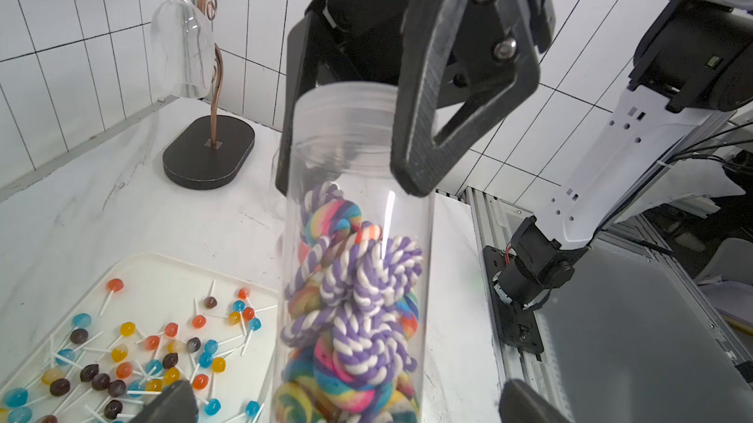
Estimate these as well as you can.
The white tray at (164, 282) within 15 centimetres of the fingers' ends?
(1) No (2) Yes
(1) No

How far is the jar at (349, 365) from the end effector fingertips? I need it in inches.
0.5 inches

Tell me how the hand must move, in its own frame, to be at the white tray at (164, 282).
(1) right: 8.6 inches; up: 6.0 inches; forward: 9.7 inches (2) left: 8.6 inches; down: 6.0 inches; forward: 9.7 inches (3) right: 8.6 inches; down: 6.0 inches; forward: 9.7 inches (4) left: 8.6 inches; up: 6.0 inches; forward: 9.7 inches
(2) left: 8.6 inches; down: 6.0 inches; forward: 9.7 inches

